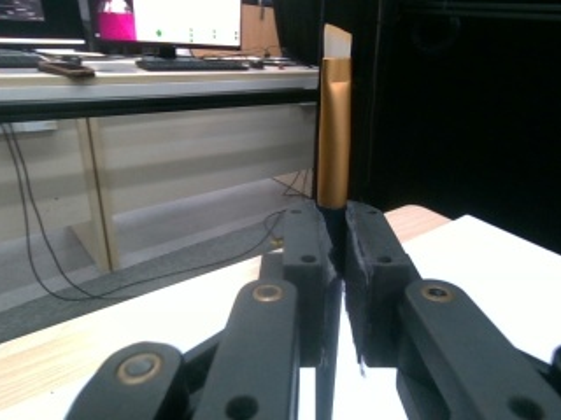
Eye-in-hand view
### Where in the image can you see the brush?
<332, 132>

